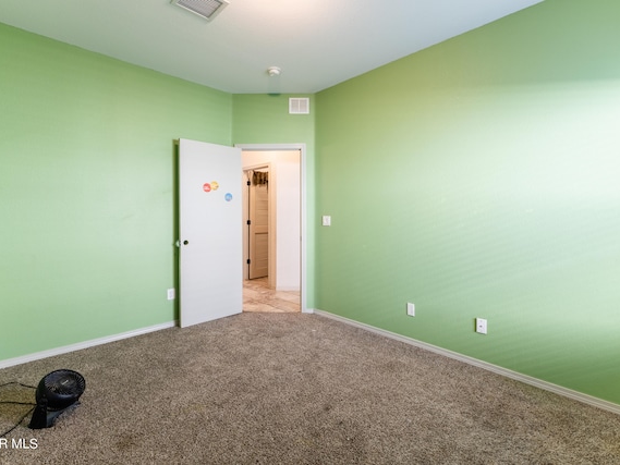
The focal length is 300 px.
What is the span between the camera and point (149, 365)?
243 cm

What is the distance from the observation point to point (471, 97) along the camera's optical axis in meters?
2.41

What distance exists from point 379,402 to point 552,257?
1537mm

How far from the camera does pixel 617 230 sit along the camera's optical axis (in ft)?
6.03

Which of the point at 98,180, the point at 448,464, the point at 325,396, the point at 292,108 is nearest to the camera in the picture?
the point at 448,464

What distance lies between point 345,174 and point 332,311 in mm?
1610

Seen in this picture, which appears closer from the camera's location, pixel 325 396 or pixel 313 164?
pixel 325 396

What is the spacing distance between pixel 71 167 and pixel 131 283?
3.88ft

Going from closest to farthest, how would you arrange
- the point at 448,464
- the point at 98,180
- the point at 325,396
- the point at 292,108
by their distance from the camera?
the point at 448,464 < the point at 325,396 < the point at 98,180 < the point at 292,108

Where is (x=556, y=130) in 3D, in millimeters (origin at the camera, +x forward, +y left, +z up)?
(2025, -1660, 689)

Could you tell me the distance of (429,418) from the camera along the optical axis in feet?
5.91

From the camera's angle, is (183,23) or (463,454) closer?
(463,454)

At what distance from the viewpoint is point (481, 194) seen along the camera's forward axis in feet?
7.82

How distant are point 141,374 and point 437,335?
2.45m

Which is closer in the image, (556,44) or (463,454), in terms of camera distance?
(463,454)

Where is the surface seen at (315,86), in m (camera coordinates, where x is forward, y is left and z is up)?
(3.46, -0.07, 1.68)

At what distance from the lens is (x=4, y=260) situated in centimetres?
236

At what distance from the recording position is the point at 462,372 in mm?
2334

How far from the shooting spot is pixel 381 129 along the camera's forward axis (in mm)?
3026

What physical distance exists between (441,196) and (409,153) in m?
0.53

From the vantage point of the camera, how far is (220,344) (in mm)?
2836

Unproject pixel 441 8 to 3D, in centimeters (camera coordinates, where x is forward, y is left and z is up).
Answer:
(212, -93, 158)

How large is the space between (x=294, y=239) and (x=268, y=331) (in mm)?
2083
